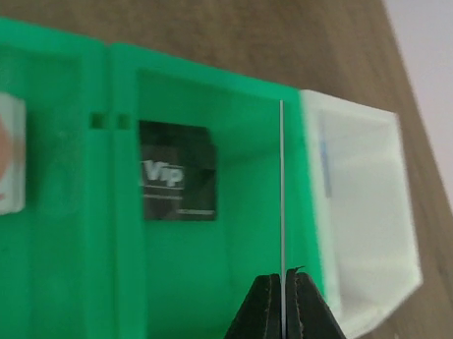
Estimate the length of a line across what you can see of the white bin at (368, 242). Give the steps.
True span ≈ 18.1 cm
Edges: (347, 101), (379, 324)
Span in pixels = √((379 - 347)² + (324 - 101)²) = 225 px
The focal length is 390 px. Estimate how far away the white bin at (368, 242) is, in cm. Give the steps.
Distance = focal length · true span / span in pixels = 390 · 18.1 / 225 = 31.4 cm
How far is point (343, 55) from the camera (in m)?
0.439
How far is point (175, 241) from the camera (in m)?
0.245
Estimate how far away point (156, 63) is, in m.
0.174
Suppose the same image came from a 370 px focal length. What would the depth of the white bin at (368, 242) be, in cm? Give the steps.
Distance = focal length · true span / span in pixels = 370 · 18.1 / 225 = 29.8 cm
